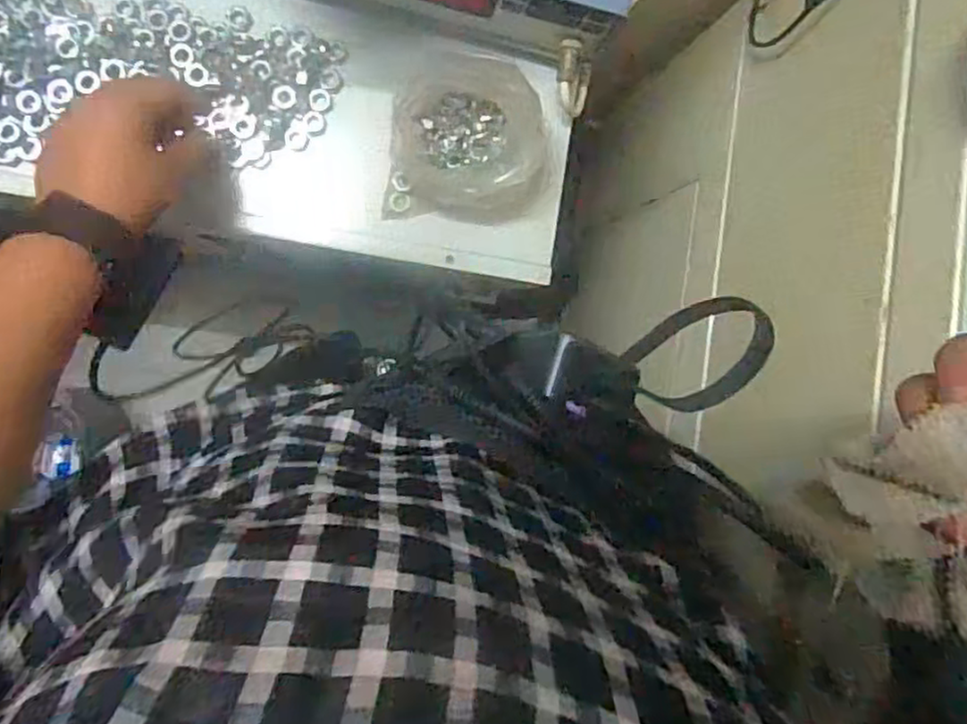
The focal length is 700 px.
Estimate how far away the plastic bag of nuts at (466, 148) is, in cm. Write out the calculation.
Opposite edges: (466, 56), (466, 221)
Real size ≈ 12.1 cm
Size in the image = 221 - 56 = 165 px
Depth = focal length * real size / size in the image = 700 * 12.1 / 165 = 51.3 cm
